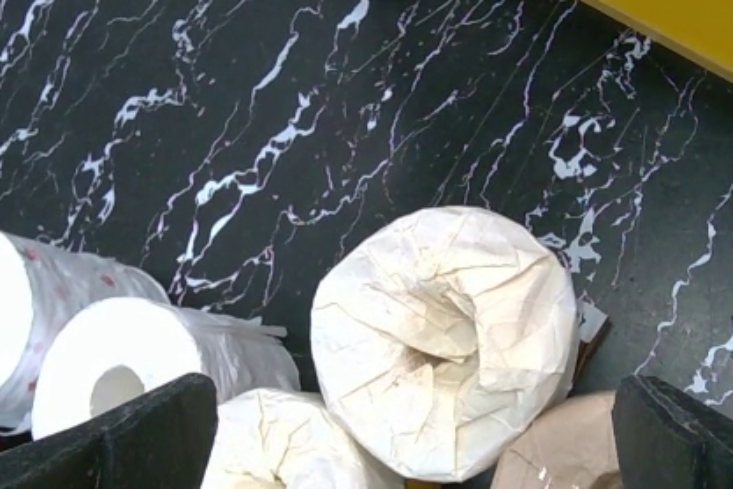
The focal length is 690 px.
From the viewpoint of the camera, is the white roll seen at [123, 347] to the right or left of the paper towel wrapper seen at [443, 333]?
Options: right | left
left
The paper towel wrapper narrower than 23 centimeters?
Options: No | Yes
Yes
